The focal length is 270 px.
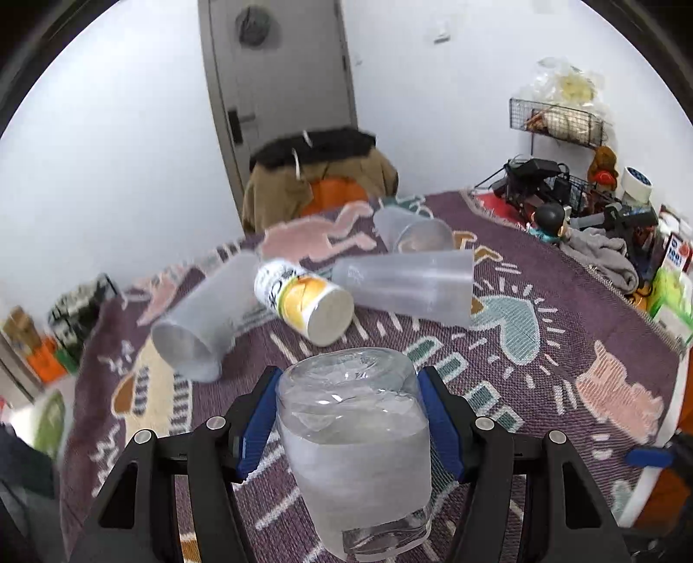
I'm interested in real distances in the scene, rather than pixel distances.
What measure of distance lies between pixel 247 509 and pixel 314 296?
202 mm

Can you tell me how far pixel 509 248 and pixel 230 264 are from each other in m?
0.436

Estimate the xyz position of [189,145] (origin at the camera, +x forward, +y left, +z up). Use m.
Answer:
(1.151, 0.926, 0.901)

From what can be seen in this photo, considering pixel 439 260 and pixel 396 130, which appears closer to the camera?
pixel 439 260

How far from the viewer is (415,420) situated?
0.083 metres

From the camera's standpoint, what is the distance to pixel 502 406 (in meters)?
0.199

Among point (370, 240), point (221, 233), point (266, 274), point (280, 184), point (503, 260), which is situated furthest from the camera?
point (221, 233)

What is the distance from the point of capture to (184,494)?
155 mm

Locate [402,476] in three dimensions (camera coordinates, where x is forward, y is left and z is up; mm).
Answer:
(84, -20, -66)

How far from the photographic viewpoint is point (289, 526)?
142mm

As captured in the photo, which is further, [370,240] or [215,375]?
[370,240]

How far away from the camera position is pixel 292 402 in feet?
0.280

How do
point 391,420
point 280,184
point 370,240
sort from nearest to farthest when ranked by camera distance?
point 391,420 → point 370,240 → point 280,184

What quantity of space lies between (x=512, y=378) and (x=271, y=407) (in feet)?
0.749

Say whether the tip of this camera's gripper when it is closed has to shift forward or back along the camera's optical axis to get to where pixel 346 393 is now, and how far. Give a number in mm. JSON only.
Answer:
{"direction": "back", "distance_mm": 44}

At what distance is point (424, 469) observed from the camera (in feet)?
0.298

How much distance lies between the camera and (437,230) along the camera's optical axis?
0.305 meters

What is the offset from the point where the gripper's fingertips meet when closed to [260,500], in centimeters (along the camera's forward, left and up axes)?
(2.8, 7.0, -12.3)

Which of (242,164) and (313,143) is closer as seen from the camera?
(313,143)

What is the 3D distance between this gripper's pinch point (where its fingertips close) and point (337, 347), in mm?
149

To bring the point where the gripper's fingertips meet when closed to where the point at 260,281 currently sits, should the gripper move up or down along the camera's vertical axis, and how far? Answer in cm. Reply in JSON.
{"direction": "up", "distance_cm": 5.7}

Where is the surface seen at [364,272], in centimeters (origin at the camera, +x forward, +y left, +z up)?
(28.4, -1.7, 3.1)

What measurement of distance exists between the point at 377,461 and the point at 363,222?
0.449 m

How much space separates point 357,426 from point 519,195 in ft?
1.940

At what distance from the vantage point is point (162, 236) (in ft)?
4.453

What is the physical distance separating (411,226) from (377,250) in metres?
0.132

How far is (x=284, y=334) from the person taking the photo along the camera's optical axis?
0.987ft
